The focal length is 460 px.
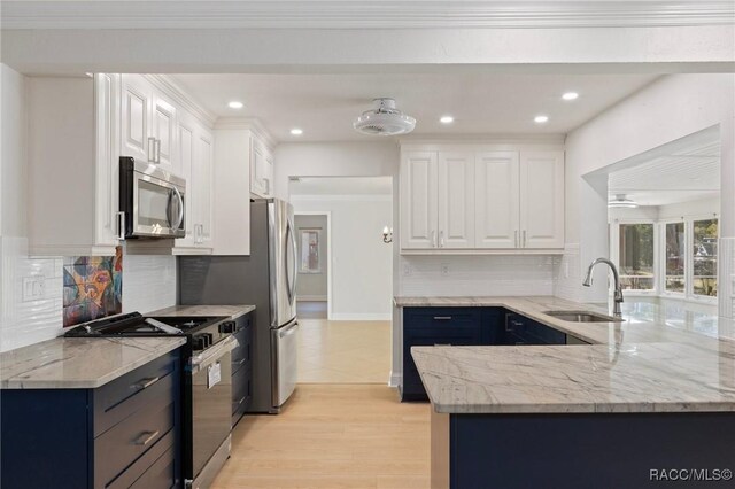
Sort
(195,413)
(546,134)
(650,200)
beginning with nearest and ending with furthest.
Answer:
1. (195,413)
2. (546,134)
3. (650,200)

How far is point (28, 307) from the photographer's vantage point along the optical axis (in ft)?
7.03

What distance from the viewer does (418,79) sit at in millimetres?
2791

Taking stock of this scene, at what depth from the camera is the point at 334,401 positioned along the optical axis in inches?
157

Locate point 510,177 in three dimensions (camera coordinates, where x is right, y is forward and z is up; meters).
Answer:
(1.33, 4.24, 0.63)

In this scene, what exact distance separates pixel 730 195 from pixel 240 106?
3.02 meters

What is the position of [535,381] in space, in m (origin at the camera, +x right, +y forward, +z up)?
(0.55, 1.49, -0.45)

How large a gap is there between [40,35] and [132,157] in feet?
2.05

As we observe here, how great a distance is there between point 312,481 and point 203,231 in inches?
74.6

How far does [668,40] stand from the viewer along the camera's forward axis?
1.88m

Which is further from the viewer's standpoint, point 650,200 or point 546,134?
point 650,200

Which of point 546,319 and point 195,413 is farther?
point 546,319

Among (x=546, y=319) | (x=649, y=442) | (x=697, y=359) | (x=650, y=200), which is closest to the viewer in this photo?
(x=649, y=442)

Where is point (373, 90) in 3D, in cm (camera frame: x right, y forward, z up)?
(4, 299, 101)

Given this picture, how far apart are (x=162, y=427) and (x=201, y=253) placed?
150cm

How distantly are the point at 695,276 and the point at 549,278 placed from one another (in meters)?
4.94

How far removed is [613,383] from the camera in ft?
4.77

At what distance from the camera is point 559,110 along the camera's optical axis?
11.4 feet

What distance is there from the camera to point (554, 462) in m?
1.36

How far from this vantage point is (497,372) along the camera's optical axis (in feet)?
5.28

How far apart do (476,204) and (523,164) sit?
58cm

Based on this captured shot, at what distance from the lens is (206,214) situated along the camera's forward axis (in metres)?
3.47

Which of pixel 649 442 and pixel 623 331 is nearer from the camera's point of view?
pixel 649 442
